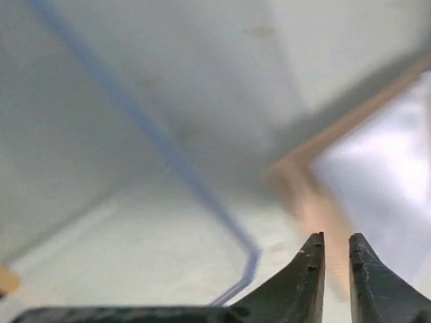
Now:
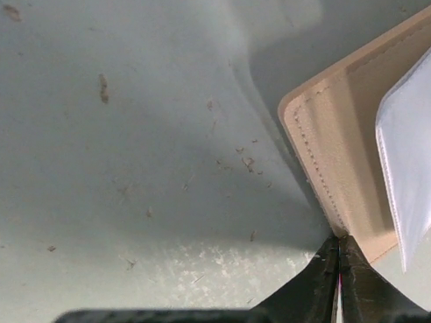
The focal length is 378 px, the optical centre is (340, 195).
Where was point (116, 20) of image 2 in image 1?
[207, 87]
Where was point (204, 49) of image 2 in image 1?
[255, 105]
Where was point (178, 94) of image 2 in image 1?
[236, 134]
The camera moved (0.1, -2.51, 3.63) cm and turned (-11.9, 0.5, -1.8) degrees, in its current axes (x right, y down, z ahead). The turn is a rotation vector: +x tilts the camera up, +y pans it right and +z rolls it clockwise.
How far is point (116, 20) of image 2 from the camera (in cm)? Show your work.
Same point in image 1: (207, 87)
Lens distortion: small
Without the rotation = (207, 87) rotated by (11.9, -0.5, 1.8) degrees = (196, -10)
Parallax in x = 196 − 116 = 80 px
Pixels from centre = 196 − 340 = -144 px
Depth = (focal length × move right − pixels from centre × move ahead) ÷ parallax = (378 × 0.1 − (-144) × 3.63) ÷ 80 = (37.8 − (-522.72)) ÷ 80 = 560.52 ÷ 80 = 7.0 cm
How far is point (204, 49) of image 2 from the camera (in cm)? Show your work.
Same point in image 1: (255, 105)
Lens distortion: small
Without the rotation = (255, 105) rotated by (11.9, -0.5, 1.8) degrees = (249, 13)
Parallax in x = 249 − 204 = 45 px
Pixels from centre = 249 − 340 = -91 px
Depth = (focal length × move right − pixels from centre × move ahead) ÷ parallax = (378 × 0.1 − (-91) × 3.63) ÷ 45 = (37.8 − (-330.33)) ÷ 45 = 368.13 ÷ 45 = 8.2 cm
